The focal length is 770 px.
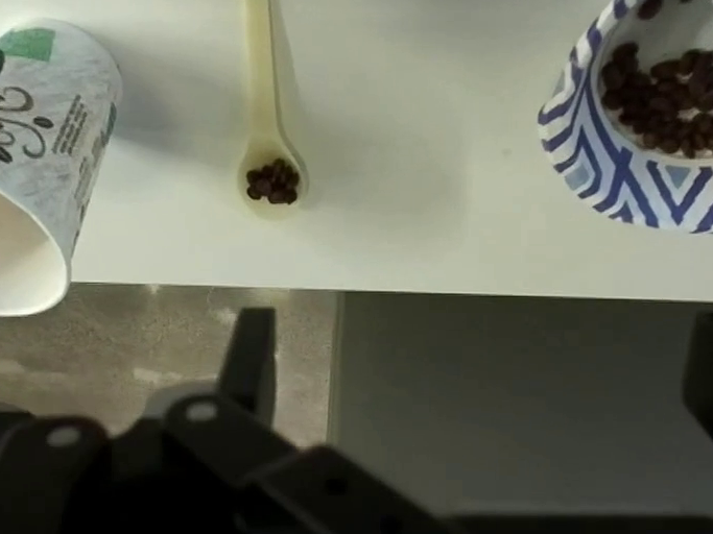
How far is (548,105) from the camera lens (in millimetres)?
313

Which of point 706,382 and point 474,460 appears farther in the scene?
point 474,460

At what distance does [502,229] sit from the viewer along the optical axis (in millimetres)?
411

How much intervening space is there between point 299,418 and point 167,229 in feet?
5.589

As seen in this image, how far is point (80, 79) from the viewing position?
0.326m

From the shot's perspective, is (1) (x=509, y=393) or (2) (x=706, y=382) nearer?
(2) (x=706, y=382)

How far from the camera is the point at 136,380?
2.068m

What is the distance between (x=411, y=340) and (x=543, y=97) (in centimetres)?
35.9

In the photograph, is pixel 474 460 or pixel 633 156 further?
pixel 474 460

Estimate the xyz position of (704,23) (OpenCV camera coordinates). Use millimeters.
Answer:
(140, -98, 311)

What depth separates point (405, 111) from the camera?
1.183ft

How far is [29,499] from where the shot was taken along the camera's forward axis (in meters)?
0.094

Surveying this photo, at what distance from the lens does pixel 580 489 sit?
58.8cm

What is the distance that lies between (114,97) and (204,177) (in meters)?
0.067

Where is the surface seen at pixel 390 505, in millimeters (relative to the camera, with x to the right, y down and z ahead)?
(4, 27, 89)

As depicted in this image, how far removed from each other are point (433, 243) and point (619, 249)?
98mm

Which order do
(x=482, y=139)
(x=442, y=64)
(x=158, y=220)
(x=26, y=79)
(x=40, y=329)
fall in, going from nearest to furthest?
(x=26, y=79), (x=442, y=64), (x=482, y=139), (x=158, y=220), (x=40, y=329)

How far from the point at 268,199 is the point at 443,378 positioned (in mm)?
300

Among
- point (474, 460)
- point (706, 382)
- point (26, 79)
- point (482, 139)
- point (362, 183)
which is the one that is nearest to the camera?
point (706, 382)

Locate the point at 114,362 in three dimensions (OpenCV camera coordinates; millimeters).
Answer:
(-641, 252, 2011)

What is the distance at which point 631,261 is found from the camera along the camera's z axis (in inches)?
16.48

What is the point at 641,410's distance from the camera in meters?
0.623

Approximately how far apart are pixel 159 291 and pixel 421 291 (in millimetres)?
1392
